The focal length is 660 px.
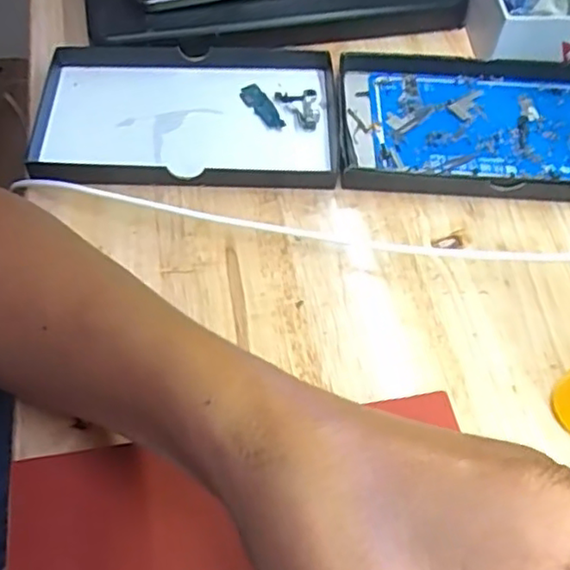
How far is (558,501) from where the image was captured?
15.3 centimetres

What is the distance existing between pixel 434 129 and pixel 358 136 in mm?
44

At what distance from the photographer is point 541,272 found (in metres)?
0.353

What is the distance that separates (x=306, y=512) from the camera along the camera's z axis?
0.161 metres

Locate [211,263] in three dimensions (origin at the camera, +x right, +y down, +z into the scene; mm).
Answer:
(-39, -12, 346)

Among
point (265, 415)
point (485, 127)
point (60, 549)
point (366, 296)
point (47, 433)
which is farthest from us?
point (485, 127)

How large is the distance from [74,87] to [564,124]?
11.97 inches

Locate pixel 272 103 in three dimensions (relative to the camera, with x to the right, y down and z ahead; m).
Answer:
(-0.009, -0.112, 0.405)

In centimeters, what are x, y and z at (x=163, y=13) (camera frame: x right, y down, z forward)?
(-8.1, -18.0, 42.9)

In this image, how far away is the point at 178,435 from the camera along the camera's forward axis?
0.636 ft

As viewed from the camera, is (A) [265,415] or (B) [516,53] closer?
(A) [265,415]

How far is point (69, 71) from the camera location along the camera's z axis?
420mm

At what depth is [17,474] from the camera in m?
0.277

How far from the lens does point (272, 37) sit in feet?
1.409

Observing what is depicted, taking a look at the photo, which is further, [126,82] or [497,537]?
[126,82]

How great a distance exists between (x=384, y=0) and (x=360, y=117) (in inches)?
3.93

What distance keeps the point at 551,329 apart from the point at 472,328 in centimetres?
4.1

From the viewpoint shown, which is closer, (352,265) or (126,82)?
(352,265)

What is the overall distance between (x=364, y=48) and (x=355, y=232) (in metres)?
0.147

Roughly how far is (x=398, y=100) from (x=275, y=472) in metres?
0.299

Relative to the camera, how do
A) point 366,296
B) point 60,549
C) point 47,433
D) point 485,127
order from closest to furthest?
point 60,549
point 47,433
point 366,296
point 485,127

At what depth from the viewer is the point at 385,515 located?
159mm

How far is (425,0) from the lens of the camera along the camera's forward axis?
45.1 cm
